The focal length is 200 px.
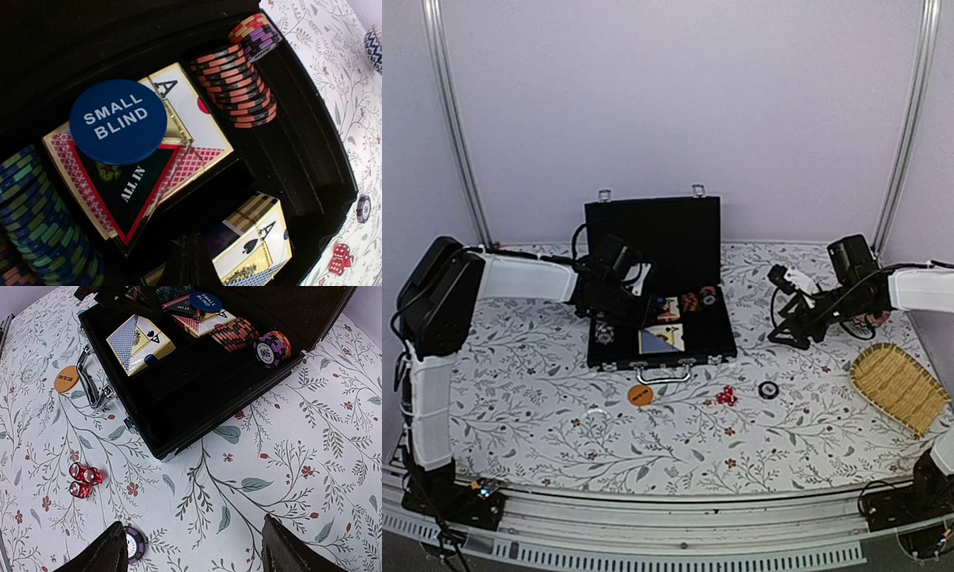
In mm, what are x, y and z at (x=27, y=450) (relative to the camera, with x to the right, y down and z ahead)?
(-237, 32, 226)

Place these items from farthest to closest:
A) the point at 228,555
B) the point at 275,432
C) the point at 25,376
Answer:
the point at 25,376 → the point at 275,432 → the point at 228,555

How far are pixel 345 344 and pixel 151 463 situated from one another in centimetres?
34.4

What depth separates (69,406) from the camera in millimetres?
244

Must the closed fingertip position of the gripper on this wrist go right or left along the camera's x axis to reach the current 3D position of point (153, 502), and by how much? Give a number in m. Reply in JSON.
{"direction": "left", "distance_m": 0.040}

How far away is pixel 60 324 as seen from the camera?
1.087 ft

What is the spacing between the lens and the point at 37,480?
0.680 ft

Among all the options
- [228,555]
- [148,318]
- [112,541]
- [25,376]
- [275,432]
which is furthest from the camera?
[25,376]

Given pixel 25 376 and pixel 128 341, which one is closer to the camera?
pixel 128 341

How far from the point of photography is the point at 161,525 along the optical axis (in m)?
0.181

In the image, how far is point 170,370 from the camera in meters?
0.235

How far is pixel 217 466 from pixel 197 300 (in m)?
0.221

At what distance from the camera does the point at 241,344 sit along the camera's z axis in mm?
219

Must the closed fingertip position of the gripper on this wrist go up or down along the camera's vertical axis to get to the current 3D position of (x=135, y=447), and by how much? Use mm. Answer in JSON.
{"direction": "up", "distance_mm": 31}

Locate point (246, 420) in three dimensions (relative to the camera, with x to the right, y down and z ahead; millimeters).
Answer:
(58, -8, 215)

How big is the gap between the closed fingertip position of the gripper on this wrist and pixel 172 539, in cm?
10.1

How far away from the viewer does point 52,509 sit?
0.192 metres

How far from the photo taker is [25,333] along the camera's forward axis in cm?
35.1

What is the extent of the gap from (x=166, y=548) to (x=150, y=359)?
0.205 metres

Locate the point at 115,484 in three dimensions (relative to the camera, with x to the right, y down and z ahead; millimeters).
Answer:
(-81, 60, 200)

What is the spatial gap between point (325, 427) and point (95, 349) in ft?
0.984

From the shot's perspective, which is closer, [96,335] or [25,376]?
[96,335]

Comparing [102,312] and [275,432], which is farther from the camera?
[102,312]

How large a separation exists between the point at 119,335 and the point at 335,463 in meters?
0.314

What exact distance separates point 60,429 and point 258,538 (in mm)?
268

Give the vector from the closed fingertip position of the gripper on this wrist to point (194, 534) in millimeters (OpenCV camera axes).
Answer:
(1, 49, 82)

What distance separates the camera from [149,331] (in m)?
0.237
